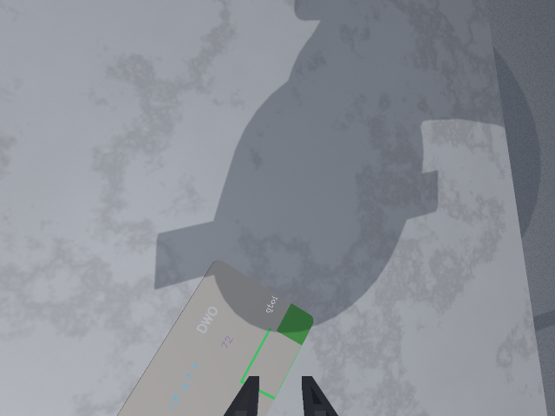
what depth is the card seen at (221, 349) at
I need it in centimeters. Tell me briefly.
Relative to the camera, the card seen at (221, 349) sits at a depth of 13.5 centimeters.
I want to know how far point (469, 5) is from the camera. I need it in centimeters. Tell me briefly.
From where the picture was taken, point (469, 5) is about 20.4 centimeters away.
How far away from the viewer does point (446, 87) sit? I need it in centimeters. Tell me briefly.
Point (446, 87) is at a depth of 19.2 centimeters.
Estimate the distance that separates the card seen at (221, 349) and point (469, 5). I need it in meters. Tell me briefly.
The estimated distance from point (469, 5) to the card seen at (221, 349) is 0.242 meters.
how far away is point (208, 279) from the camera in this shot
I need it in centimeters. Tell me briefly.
Point (208, 279) lies at roughly 13.5 centimeters from the camera.
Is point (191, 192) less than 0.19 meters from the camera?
Yes.
